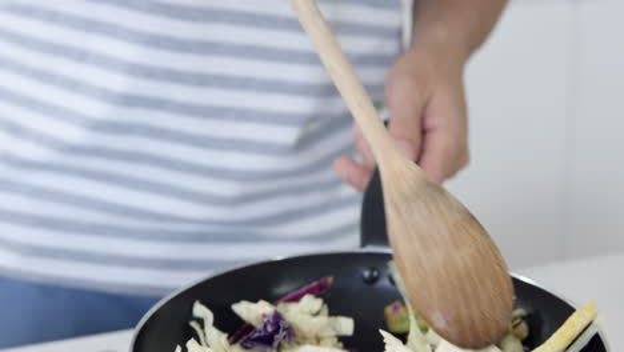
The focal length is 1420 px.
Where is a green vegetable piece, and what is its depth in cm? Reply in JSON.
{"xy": [402, 319], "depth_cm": 89.2}
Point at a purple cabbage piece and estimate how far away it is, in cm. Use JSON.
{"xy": [288, 299], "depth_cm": 89.2}
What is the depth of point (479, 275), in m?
0.787
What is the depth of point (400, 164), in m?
0.796
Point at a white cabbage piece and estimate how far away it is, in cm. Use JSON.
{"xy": [319, 326], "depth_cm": 87.0}
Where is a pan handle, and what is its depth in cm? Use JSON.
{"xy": [374, 216], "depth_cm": 91.3}
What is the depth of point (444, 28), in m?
1.110
